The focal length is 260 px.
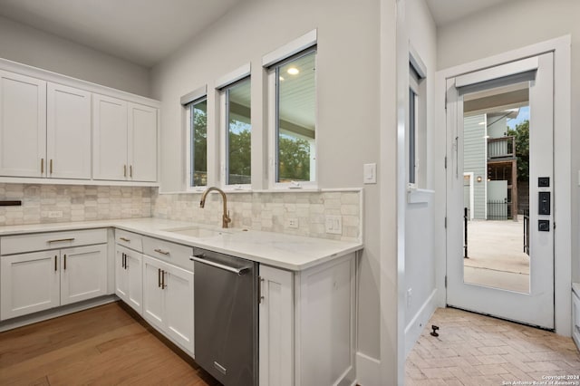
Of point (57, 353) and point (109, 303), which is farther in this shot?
point (109, 303)

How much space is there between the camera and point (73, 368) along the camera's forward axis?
1.82 m

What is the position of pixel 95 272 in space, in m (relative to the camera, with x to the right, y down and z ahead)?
(-2.06, 0.84, 2.79)

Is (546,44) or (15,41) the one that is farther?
(15,41)

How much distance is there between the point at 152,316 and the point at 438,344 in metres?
2.29

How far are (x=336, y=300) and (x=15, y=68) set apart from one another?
140 inches

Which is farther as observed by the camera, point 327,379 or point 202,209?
point 202,209

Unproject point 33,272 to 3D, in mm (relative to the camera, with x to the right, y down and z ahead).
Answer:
(-2373, 732, 2426)

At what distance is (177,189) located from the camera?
329cm

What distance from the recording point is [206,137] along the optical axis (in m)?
3.07

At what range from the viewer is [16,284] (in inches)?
92.5

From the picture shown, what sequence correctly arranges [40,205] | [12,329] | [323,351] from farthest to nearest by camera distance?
[40,205] > [12,329] > [323,351]

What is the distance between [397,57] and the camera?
1.51 meters

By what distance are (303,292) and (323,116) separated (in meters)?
1.20

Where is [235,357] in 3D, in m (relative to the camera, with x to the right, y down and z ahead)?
(-0.30, 0.90, 1.44)

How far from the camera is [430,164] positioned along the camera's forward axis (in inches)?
102

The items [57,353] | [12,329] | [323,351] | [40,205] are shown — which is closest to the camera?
[323,351]

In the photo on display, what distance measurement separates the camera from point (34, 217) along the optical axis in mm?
2863

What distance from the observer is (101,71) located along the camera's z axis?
3.31m

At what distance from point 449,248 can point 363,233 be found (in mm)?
1607

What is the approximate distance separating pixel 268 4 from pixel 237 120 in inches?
41.2

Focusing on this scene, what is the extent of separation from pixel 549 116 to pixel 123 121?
4361mm

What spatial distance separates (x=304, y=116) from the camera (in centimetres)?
219
